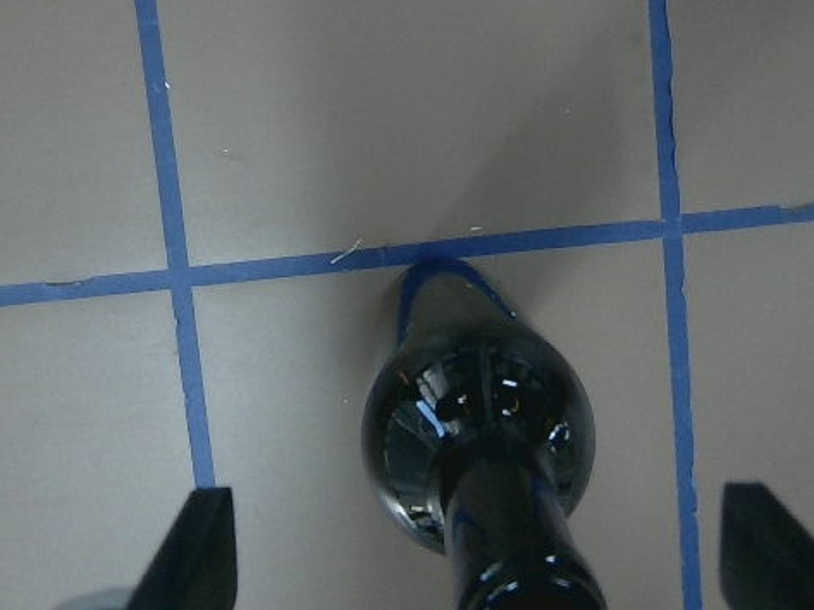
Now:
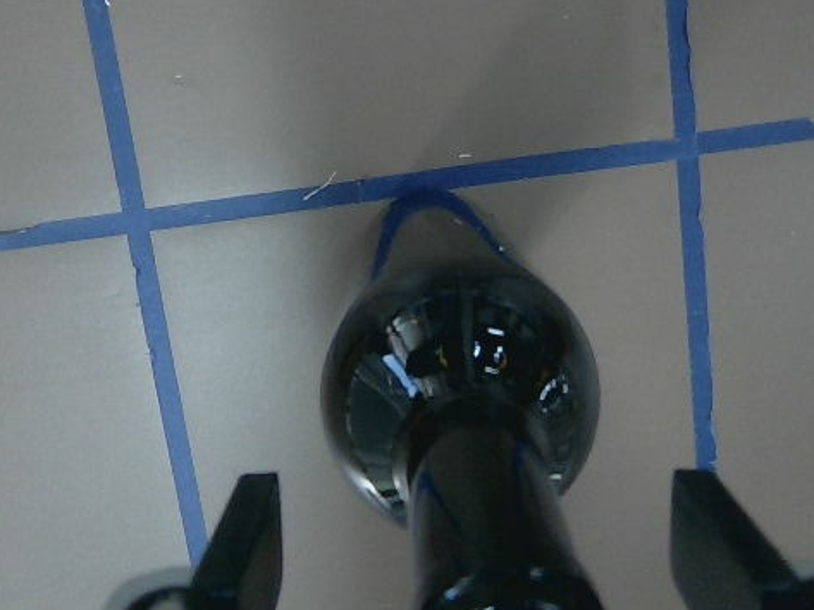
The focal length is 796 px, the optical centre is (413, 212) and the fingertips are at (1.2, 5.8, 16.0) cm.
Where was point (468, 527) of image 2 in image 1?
[493, 537]
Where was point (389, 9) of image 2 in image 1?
[414, 100]
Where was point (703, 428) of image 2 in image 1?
[684, 481]
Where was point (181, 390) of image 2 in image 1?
[211, 432]
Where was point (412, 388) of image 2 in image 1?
[441, 429]
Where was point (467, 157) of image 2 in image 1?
[478, 230]
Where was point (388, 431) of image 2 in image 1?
[421, 464]
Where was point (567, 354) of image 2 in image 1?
[568, 404]
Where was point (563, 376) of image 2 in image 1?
[565, 423]
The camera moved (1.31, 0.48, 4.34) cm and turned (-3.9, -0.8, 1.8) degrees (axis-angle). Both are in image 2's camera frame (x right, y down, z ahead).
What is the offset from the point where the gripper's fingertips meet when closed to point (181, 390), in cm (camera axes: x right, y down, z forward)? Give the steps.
In image 1: (211, 432)
Lens distortion: small
Corrected for the turn = (211, 432) rotated by (3.9, 0.8, -1.8) degrees = (232, 380)
Shift in x = 232 - 181 = 51 px
Pixels from centre = 232 - 413 = -181 px
Depth = (focal length × move right - pixels from centre × move ahead) / shift = (796 × 1.31 - (-181) × 4.34) / 51 = (1042.76 - (-785.54)) / 51 = 1828.3 / 51 = 35.8 cm
Right of the camera = (x - centre x) × depth / focal length = (181 - 413) × 35.8 / 796 = -10.4 cm
Down from the camera = (y - centre y) × depth / focal length = (390 - 212) × 35.8 / 796 = 8.0 cm
From the fingertips = (right, down, depth) - fingertips = (-10.4, 8.0, 35.8) - (1.2, 5.8, 16.0) = (-11.6, 2.2, 19.8) cm
Between the fingers? no
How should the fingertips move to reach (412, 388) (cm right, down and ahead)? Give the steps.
In image 1: (441, 429)
Lens distortion: small
Corrected for the turn = (441, 429) rotated by (3.9, 0.8, -1.8) degrees = (457, 371)
Shift in x = 457 - 412 = 45 px
Pixels from centre = 457 - 413 = 44 px
Depth = (focal length × move right - pixels from centre × move ahead) / shift = (796 × 1.31 - 44 × 4.34) / 45 = (1042.76 - 190.96) / 45 = 851.8 / 45 = 18.9 cm
Right of the camera = (x - centre x) × depth / focal length = (412 - 413) × 18.9 / 796 = 0.0 cm
Down from the camera = (y - centre y) × depth / focal length = (388 - 212) × 18.9 / 796 = 4.2 cm
From the fingertips = (right, down, depth) - fingertips = (0.0, 4.2, 18.9) - (1.2, 5.8, 16.0) = (-1.2, -1.6, 2.9) cm
Between the fingers? no
